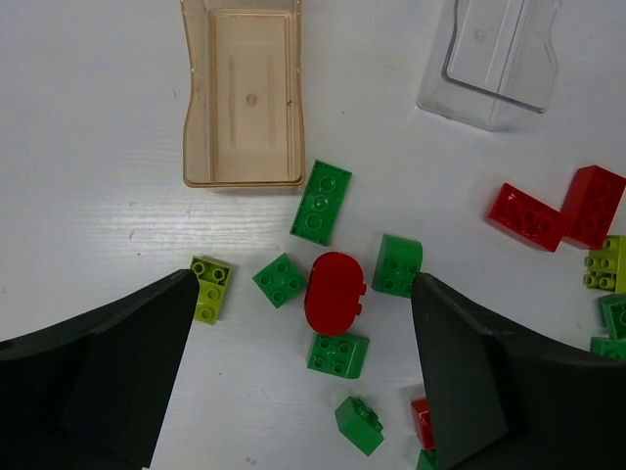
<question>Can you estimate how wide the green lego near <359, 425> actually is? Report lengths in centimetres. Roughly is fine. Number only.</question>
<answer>4</answer>
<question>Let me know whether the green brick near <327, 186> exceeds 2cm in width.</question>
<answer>Yes.</answer>
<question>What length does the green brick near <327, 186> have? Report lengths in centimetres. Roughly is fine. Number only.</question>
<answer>6</answer>
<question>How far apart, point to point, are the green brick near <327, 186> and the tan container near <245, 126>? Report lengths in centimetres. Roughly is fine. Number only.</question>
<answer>8</answer>
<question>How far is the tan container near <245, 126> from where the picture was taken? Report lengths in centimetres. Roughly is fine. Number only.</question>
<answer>32</answer>
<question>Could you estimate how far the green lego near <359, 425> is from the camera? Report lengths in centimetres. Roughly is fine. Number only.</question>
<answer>29</answer>
